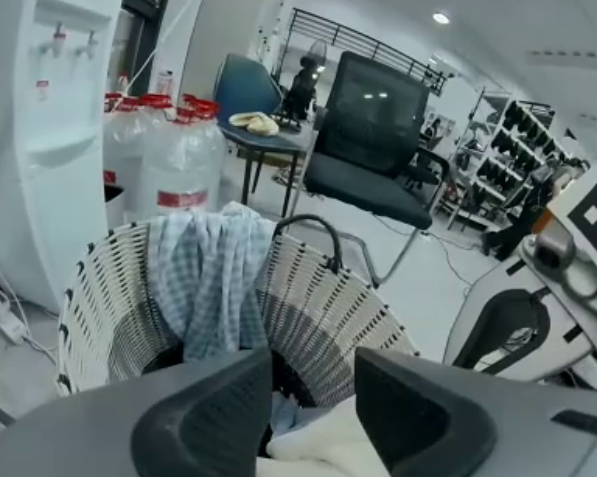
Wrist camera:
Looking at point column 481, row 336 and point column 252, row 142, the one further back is point column 252, row 142.
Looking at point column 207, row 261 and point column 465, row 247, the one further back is point column 465, row 247.
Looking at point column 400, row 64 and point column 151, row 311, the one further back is point column 400, row 64.
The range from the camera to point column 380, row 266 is 123.6 cm.
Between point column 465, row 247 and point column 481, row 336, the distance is 240.5 cm.
